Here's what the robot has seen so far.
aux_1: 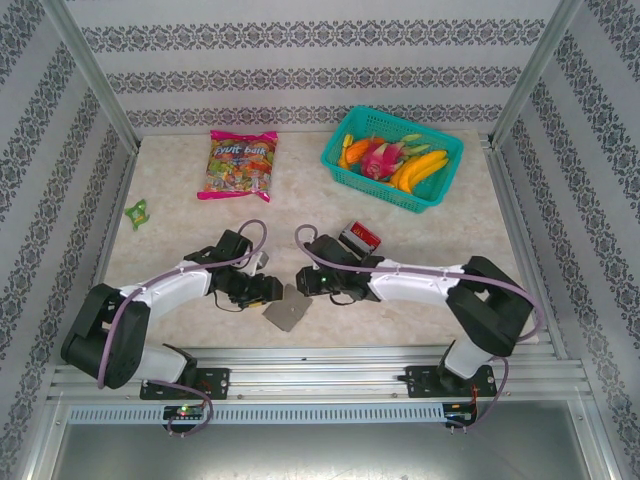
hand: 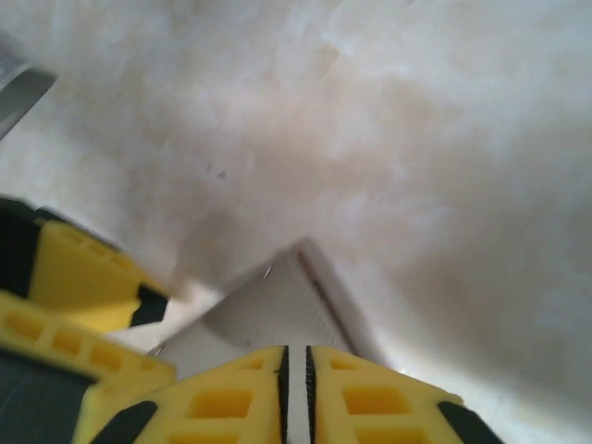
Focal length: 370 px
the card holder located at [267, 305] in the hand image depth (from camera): 16.2 centimeters.
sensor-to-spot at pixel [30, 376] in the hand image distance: 8.4 centimeters.
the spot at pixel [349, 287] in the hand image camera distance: 14.4 centimeters.
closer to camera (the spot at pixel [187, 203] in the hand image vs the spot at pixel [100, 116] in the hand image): The spot at pixel [187, 203] in the hand image.
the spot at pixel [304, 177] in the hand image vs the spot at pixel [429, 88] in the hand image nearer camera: The spot at pixel [429, 88] in the hand image.
